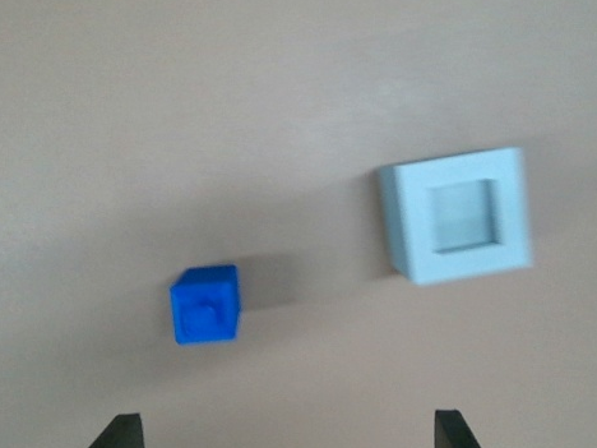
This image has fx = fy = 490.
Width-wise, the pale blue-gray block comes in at 4 inches.
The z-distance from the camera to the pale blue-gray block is 15 inches.
